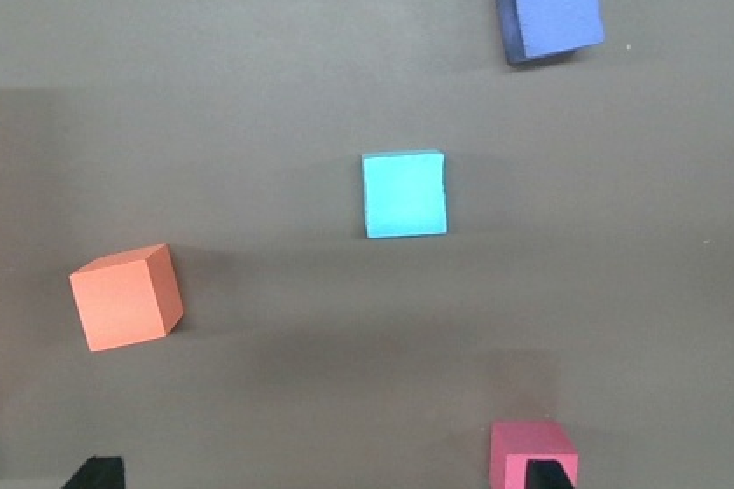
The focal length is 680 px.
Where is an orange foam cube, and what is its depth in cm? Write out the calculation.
Position in the image: (126, 290)
Endpoints: (79, 310), (177, 285)
Size in the image = sqrt((177 - 79)^2 + (310 - 285)^2) = 101 px
Actual size: about 7.7 cm
Distance = focal length * actual size / size in the image = 680 * 7.7 / 101 = 51.8 cm
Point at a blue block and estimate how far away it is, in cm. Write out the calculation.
Position in the image: (406, 198)
Endpoints: (402, 153), (407, 235)
Size in the image = sqrt((407 - 402)^2 + (235 - 153)^2) = 82 px
Actual size: about 6.1 cm
Distance = focal length * actual size / size in the image = 680 * 6.1 / 82 = 50.6 cm
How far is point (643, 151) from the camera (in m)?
0.56
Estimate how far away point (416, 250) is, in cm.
56.8
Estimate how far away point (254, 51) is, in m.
0.54
